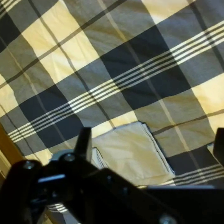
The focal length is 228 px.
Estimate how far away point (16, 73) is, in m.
0.672
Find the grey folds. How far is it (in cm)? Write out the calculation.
Pixel: (129, 152)
Edges: (115, 128), (140, 185)
Size in the image = √((140 − 115)² + (185 − 128)²) = 62 px
Real size ≈ 18.6 cm
Distance = focal length × real size / size in the image = 228 × 18.6 / 62 = 68.4 cm
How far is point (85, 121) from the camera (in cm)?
65.4
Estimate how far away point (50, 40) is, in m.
0.587
